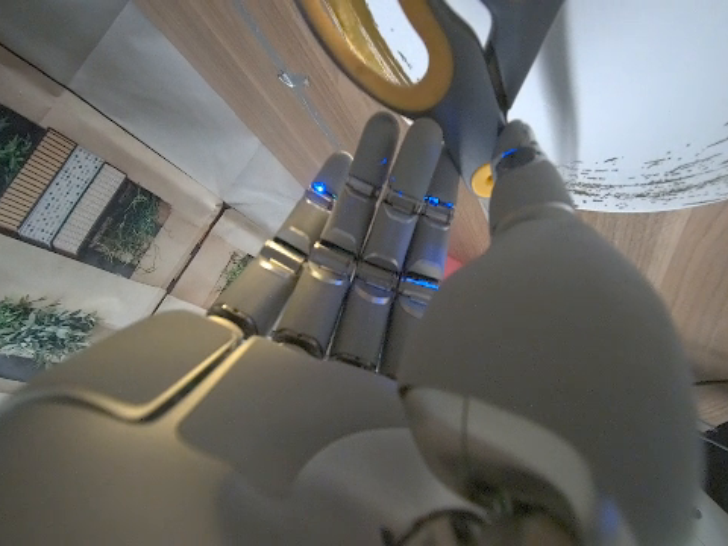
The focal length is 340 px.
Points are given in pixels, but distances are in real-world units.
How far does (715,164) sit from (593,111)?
6.0cm

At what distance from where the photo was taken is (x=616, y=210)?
0.627 ft

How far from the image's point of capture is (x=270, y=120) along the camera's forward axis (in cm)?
54.0

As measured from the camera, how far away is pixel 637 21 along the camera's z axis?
126 millimetres

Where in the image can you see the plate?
[709,91]

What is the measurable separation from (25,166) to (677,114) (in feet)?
2.175

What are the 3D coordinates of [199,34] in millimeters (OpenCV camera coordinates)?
(-196, -268, 449)

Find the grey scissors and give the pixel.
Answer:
[484, 69]

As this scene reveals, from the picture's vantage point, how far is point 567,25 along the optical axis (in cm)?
14.5

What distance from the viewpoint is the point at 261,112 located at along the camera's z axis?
53.7 cm

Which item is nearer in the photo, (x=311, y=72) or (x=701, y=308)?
(x=701, y=308)

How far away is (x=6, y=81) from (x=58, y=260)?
208mm

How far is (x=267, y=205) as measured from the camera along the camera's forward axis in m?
0.736

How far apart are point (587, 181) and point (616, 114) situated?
0.047 metres

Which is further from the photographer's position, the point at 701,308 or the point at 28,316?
the point at 28,316

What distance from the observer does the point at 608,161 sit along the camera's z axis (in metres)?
0.183

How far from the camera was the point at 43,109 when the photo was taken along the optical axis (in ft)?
1.565

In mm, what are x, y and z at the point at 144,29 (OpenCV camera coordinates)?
(-303, -316, 531)

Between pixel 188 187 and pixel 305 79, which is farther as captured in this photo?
pixel 188 187
